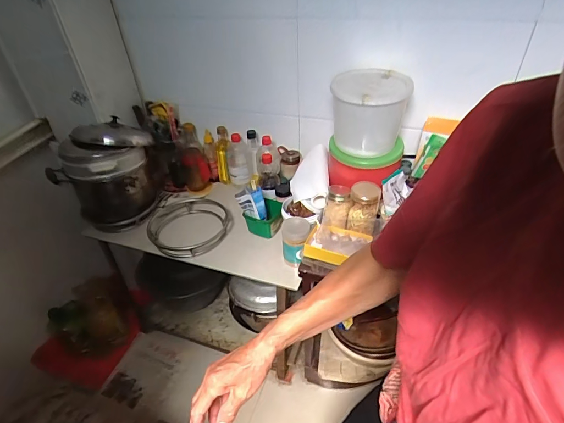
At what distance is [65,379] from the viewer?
4.642ft

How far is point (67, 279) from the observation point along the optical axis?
146.6 centimetres

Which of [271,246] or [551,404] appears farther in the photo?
[271,246]

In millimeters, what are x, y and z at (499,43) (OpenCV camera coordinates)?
(563, -436, 898)

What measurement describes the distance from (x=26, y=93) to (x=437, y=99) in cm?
127.4

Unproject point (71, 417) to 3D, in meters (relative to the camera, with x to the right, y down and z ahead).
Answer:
(-0.770, 0.756, 1.272)

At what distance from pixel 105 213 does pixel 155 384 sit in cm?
71.1

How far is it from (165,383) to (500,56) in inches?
61.13

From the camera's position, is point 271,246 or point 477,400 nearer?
point 477,400

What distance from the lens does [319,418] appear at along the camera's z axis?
1.256 m

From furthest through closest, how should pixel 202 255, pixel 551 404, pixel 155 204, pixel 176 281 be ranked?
pixel 176 281 → pixel 155 204 → pixel 202 255 → pixel 551 404

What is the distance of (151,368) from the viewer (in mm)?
1416

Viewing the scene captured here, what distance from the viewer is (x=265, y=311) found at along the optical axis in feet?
4.061

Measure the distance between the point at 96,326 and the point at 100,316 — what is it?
0.045 metres

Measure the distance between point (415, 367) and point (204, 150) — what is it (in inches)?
46.16

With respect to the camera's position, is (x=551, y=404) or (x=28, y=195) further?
(x=28, y=195)

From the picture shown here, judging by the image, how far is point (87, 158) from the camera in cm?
100.3

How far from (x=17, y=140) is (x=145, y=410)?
3.425 feet

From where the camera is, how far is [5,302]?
1331mm

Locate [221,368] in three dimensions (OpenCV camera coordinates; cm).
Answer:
(-7.6, 19.8, 43.7)

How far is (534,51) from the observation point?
851 millimetres

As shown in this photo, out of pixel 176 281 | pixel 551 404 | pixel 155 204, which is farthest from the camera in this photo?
pixel 176 281

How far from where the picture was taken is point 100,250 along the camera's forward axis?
58.45 inches
